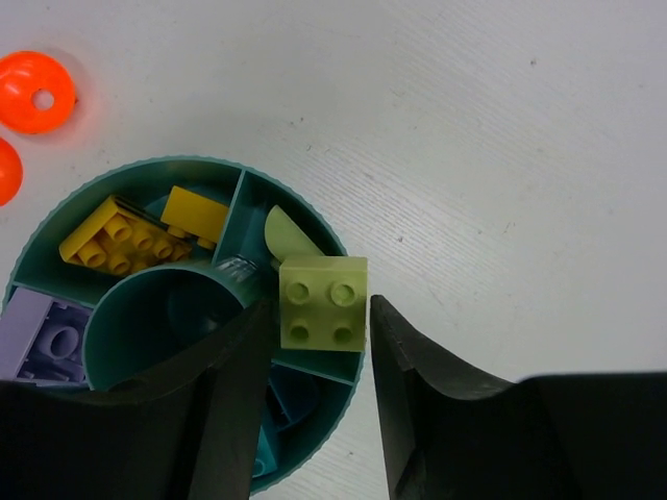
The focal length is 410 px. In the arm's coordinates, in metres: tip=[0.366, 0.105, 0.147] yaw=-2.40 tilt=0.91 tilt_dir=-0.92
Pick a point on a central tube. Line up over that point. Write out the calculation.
Central tube: pixel (146, 313)
Spot straight below the gripper: (321, 306)
Offset right in the image ~ -0.075 m
Offset up in the image ~ -0.005 m
Image right, in the arm's axes = (cos(yaw), sin(yaw)) = (cos(-2.40), sin(-2.40)) = (-0.737, -0.675)
Image up, in the arm's axes = (-sin(yaw), cos(yaw)) = (0.675, -0.737)
Move = offset right * image right + offset up * image up = -0.075 * (-0.737, -0.675) + (-0.005) * (0.675, -0.737) = (0.052, 0.054) m
Target = tip + move = (0.366, 0.105) + (0.052, 0.054) = (0.418, 0.159) m
Distance to move = sqrt(0.052**2 + 0.054**2) = 0.075 m
Lined up already (within 0.02 m)? 0.075 >= 0.02, so no
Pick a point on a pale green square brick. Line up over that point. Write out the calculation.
Pale green square brick: pixel (323, 302)
Spot straight below the gripper: (321, 306)
Offset right in the image ~ 0.001 m
Offset up in the image ~ 0.002 m
Image right, in the arm's axes = (cos(yaw), sin(yaw)) = (cos(-2.40), sin(-2.40)) = (-0.737, -0.675)
Image up, in the arm's axes = (-sin(yaw), cos(yaw)) = (0.675, -0.737)
Move = offset right * image right + offset up * image up = 0.001 * (-0.737, -0.675) + 0.002 * (0.675, -0.737) = (0.001, -0.002) m
Target = tip + move = (0.366, 0.105) + (0.001, -0.002) = (0.367, 0.103) m
Distance to move = sqrt(0.001**2 + (-0.002)**2) = 0.002 m
Lined up already (within 0.02 m)? 0.002 < 0.02, so yes
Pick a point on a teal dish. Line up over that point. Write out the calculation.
Teal dish: pixel (198, 167)
Spot straight below the gripper: (321, 306)
Offset right in the image ~ -0.050 m
Offset up in the image ~ 0.058 m
Image right, in the arm's axes = (cos(yaw), sin(yaw)) = (cos(-2.40), sin(-2.40)) = (-0.737, -0.675)
Image up, in the arm's axes = (-sin(yaw), cos(yaw)) = (0.675, -0.737)
Move = offset right * image right + offset up * image up = -0.050 * (-0.737, -0.675) + 0.058 * (0.675, -0.737) = (0.076, -0.009) m
Target = tip + move = (0.366, 0.105) + (0.076, -0.009) = (0.442, 0.096) m
Distance to move = sqrt(0.076**2 + (-0.009)**2) = 0.077 m
Lined up already (within 0.02 m)? 0.077 >= 0.02, so no
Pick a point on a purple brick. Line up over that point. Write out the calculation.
Purple brick: pixel (47, 339)
Spot straight below the gripper: (321, 306)
Offset right in the image ~ -0.103 m
Offset up in the image ~ -0.012 m
Image right, in the arm's axes = (cos(yaw), sin(yaw)) = (cos(-2.40), sin(-2.40)) = (-0.737, -0.675)
Image up, in the arm's axes = (-sin(yaw), cos(yaw)) = (0.675, -0.737)
Move = offset right * image right + offset up * image up = -0.103 * (-0.737, -0.675) + (-0.012) * (0.675, -0.737) = (0.068, 0.078) m
Target = tip + move = (0.366, 0.105) + (0.068, 0.078) = (0.434, 0.183) m
Distance to move = sqrt(0.068**2 + 0.078**2) = 0.103 m
Lined up already (within 0.02 m)? 0.103 >= 0.02, so no
